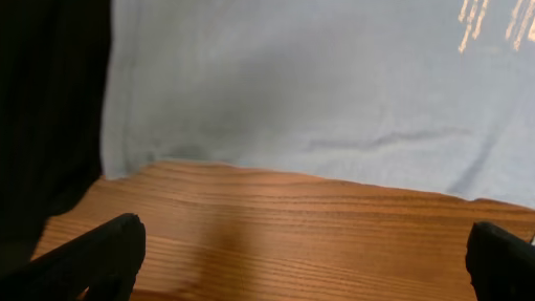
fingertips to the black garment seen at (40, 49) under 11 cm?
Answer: No
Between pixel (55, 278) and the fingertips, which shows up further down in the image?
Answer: Pixel (55, 278)
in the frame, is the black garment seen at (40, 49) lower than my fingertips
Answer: No
